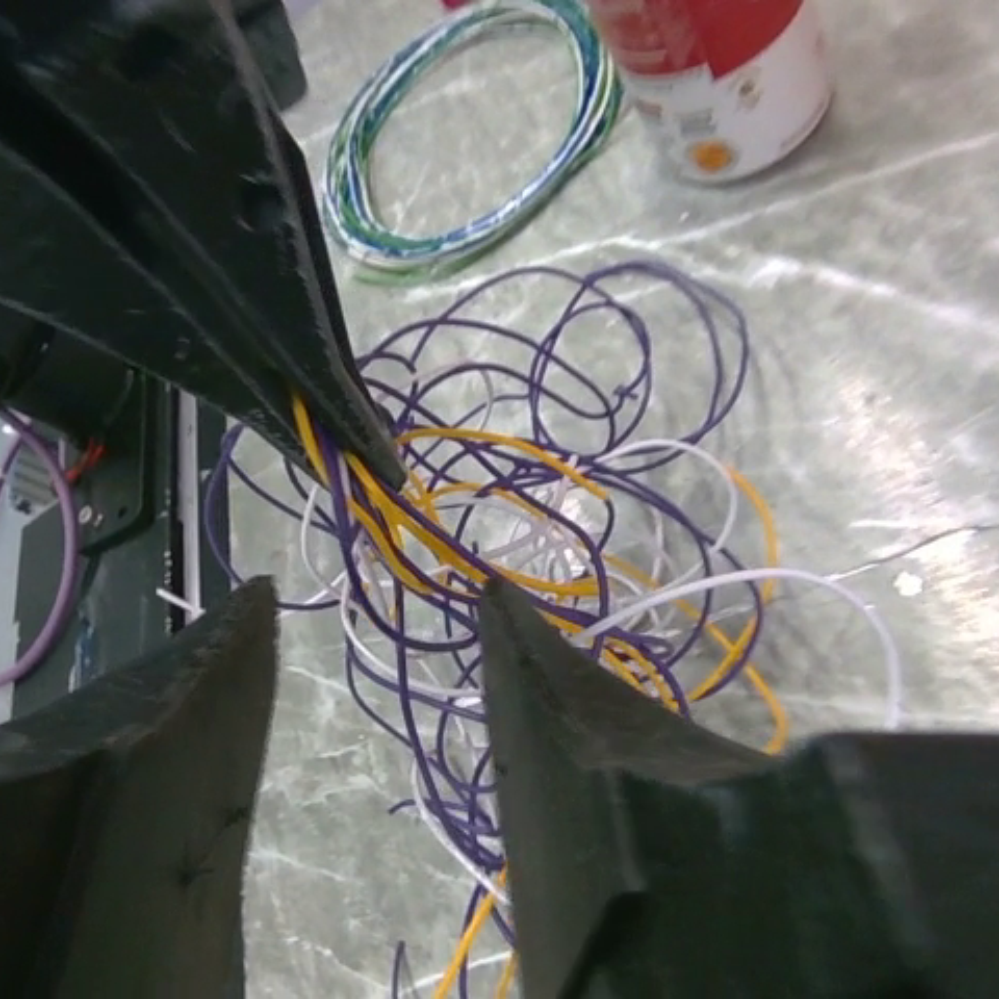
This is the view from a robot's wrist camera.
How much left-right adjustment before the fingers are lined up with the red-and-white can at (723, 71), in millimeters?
Right by 109 mm

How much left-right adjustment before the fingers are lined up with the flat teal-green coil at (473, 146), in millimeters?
Right by 37 mm

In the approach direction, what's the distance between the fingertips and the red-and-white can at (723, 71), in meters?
0.198 m

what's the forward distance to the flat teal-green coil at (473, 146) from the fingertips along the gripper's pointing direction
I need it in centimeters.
31.4 cm

